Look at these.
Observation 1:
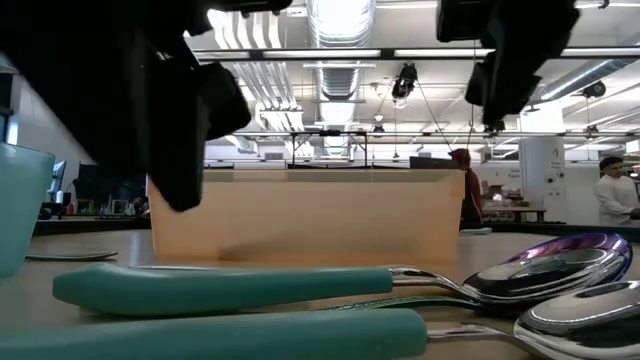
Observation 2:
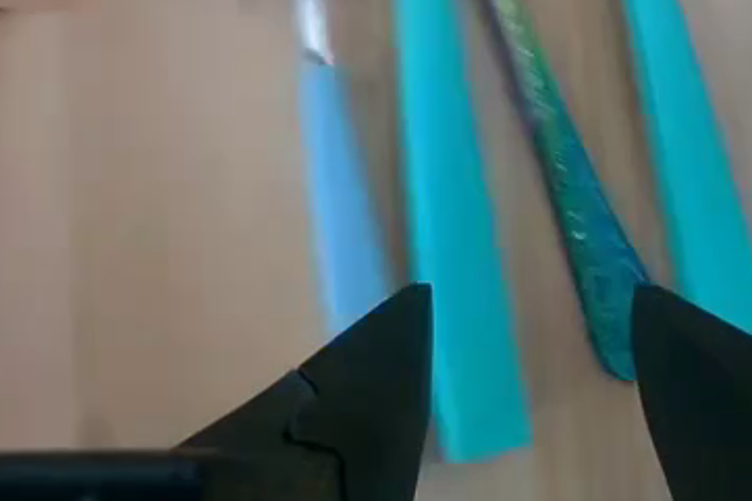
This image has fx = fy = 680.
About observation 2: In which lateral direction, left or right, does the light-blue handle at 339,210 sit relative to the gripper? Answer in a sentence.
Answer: Relative to the end effector, the light-blue handle at 339,210 falls on the left.
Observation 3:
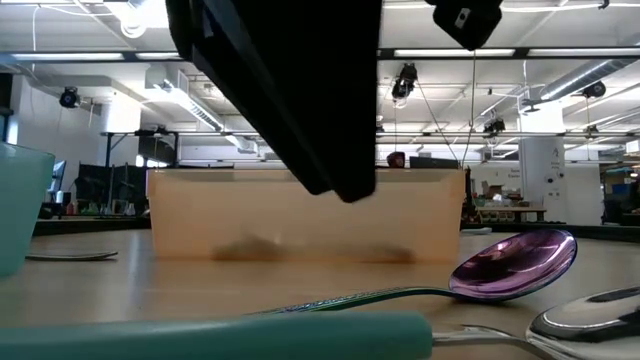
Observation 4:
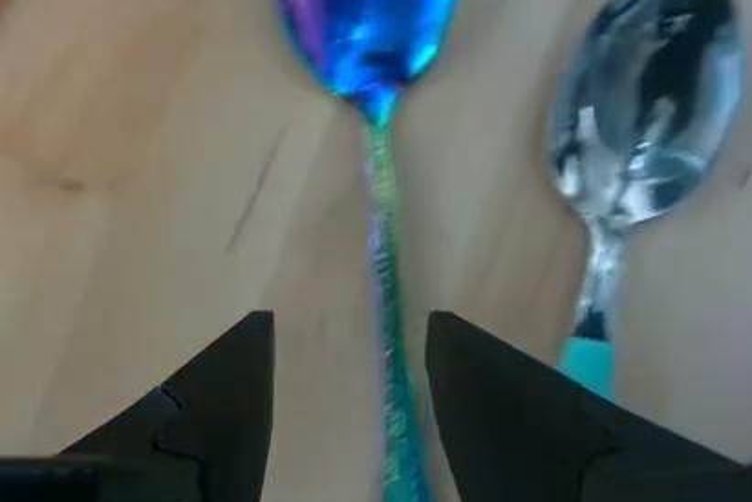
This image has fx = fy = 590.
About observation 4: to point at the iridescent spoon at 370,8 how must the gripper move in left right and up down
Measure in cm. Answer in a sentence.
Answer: Getting the TCP in line with the iridescent spoon at 370,8 takes 0.5 centimetres right and 5.7 centimetres up.
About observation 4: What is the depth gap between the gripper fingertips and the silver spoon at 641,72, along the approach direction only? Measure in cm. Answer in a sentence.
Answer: Counting only the direction the gripper points, the silver spoon at 641,72 is ahead of the jaw tips by 3.8 centimetres.
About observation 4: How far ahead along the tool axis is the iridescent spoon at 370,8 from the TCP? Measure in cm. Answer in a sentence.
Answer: The remaining forward travel before the fingers are even with the iridescent spoon at 370,8 is 4.1 centimetres.
